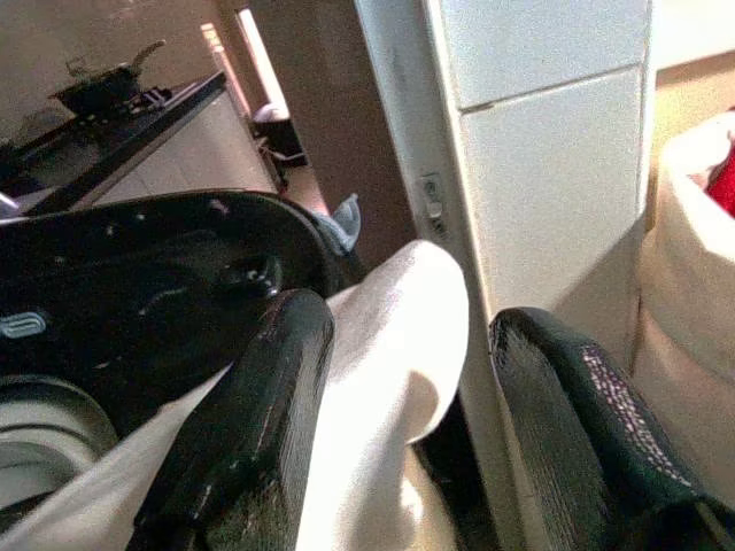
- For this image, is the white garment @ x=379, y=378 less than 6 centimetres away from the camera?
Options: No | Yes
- No
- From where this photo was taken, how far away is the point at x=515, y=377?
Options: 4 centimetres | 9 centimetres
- 9 centimetres
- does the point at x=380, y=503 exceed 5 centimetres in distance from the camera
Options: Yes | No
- Yes
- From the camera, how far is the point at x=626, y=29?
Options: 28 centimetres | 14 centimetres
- 28 centimetres
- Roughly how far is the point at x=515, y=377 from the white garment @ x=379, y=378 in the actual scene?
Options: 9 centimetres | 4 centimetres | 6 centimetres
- 4 centimetres
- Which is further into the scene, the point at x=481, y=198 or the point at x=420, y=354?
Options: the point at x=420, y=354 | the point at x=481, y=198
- the point at x=481, y=198
